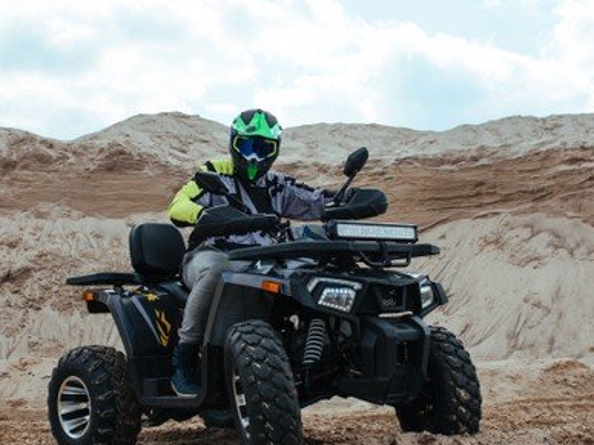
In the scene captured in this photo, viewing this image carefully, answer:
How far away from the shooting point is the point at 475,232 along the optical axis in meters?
19.6

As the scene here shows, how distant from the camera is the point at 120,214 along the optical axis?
2202cm

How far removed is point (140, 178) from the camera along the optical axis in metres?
22.8

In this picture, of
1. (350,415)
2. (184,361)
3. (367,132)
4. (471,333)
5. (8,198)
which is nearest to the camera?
(184,361)

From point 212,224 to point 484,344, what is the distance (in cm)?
1114

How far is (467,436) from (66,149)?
1827cm

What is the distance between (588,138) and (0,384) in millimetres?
11854

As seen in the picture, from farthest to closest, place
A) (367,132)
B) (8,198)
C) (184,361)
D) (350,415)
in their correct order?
(367,132)
(8,198)
(350,415)
(184,361)

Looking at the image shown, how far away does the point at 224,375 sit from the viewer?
251 inches

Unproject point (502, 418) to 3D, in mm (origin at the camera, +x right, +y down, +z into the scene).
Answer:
(1527, 1453, 8047)

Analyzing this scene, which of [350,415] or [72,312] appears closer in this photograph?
[350,415]

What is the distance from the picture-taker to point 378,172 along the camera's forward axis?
73.3ft

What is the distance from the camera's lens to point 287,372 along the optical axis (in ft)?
18.7

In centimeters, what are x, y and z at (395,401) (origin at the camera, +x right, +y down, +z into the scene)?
(56, 101, 614)

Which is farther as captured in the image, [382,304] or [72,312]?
[72,312]

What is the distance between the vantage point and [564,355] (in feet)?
51.4

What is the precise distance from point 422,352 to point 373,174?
16263 millimetres

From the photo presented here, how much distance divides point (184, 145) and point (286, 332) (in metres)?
19.8

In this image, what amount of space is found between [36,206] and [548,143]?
1024cm

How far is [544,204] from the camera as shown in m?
19.5

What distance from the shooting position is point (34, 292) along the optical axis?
19317mm

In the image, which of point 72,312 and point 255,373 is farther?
point 72,312

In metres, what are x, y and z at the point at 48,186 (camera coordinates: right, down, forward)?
(-5.14, -0.75, 22.25)
